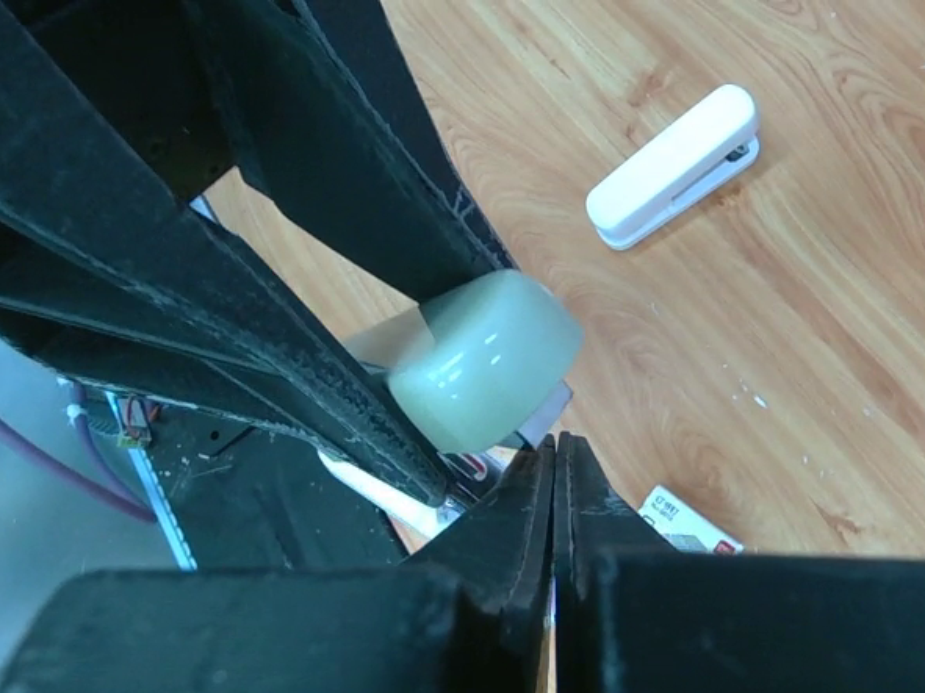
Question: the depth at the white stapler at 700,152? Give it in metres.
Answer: about 0.355 metres

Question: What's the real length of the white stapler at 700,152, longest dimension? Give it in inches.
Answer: about 4.0 inches

